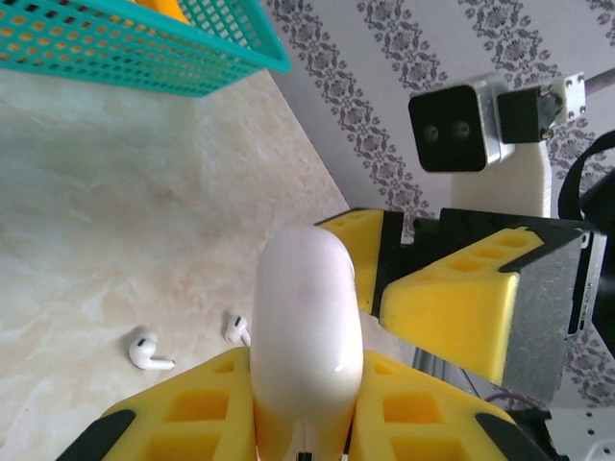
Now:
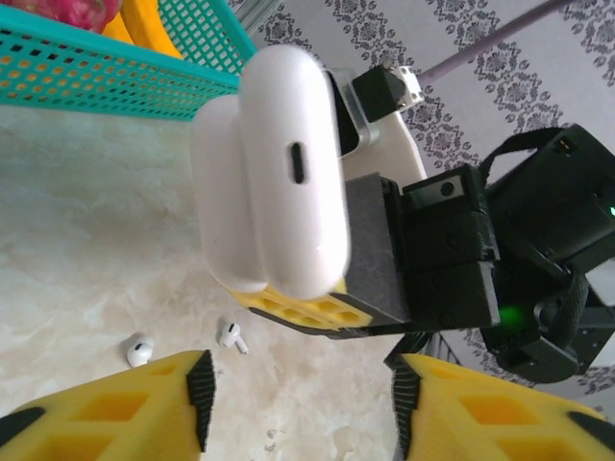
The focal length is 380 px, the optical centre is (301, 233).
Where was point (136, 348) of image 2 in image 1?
[140, 343]
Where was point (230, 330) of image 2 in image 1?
[236, 324]
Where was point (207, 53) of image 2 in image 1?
[216, 23]
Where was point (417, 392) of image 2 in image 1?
on the gripper
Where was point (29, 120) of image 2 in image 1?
[22, 87]
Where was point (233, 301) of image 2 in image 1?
[240, 290]
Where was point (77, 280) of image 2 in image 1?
[75, 268]
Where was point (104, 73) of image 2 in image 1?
[108, 37]
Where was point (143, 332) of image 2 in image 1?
[146, 326]
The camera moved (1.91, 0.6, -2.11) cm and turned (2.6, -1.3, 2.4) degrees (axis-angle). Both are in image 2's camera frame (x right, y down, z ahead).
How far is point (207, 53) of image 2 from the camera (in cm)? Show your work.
Match in image 1: (216, 23)
Lens distortion: small
Corrected for the turn = (216, 23) rotated by (-2.6, 1.3, -2.4) degrees = (219, 49)
Parallax in x = 219 - 207 = 12 px
Pixels from centre = 219 - 301 = -82 px
Depth = (focal length × move right - pixels from centre × move ahead) / parallax = (380 × 1.91 - (-82) × (-2.11)) / 12 = (725.8 - 173.02) / 12 = 552.78 / 12 = 46.1 cm
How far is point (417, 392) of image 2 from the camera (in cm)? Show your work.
Match in image 1: it moves with the camera, so can't triangulate
Estimated depth ≈ 7.3 cm
